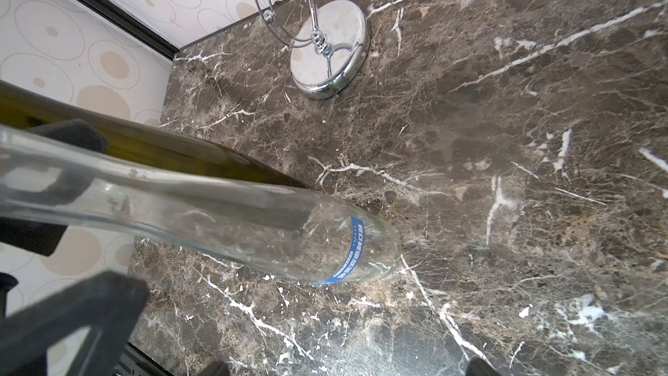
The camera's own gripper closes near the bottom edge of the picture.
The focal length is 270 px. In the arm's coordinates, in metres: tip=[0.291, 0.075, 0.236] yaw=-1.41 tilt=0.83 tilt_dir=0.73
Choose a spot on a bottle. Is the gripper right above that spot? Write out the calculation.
Bottle: at (143, 144)
Spot straight below the gripper: (455, 313)
Error right in the picture ~ -0.211 m
Error up in the picture ~ 0.137 m
Picture right, in the arm's axes = (cos(yaw), sin(yaw)) = (cos(-1.41), sin(-1.41)) = (0.160, -0.987)
Picture up, in the arm's axes = (-sin(yaw), cos(yaw)) = (0.987, 0.160)
Move = error right * picture right + error up * picture up = -0.211 * (0.160, -0.987) + 0.137 * (0.987, 0.160) = (0.101, 0.230) m
Target = tip + move = (0.291, 0.075) + (0.101, 0.230) = (0.392, 0.305) m
Distance to move = sqrt(0.101**2 + 0.230**2) = 0.251 m
Lined up (within 0.02 m)? 0.251 >= 0.02, so no
